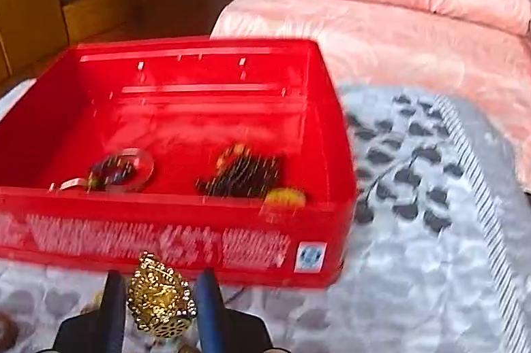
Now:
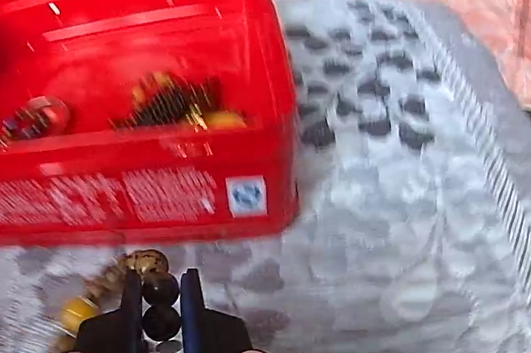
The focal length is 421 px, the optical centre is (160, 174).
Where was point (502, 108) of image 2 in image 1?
[509, 202]
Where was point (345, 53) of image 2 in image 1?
[387, 143]
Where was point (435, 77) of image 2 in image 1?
[458, 171]
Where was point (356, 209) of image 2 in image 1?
[386, 274]
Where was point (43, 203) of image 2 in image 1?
[147, 242]
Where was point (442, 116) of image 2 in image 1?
[460, 205]
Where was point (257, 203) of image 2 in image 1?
[315, 263]
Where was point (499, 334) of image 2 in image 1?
out of view
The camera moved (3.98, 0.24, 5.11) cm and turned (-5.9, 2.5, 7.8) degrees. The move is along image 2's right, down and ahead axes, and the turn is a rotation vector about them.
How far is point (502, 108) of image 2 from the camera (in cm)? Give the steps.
In image 1: (509, 202)
Lens distortion: too large to triangulate
Depth by eye ≈ 20.3 cm
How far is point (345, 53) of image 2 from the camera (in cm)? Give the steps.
In image 1: (387, 143)
Lens distortion: too large to triangulate
Depth by eye ≈ 27.4 cm
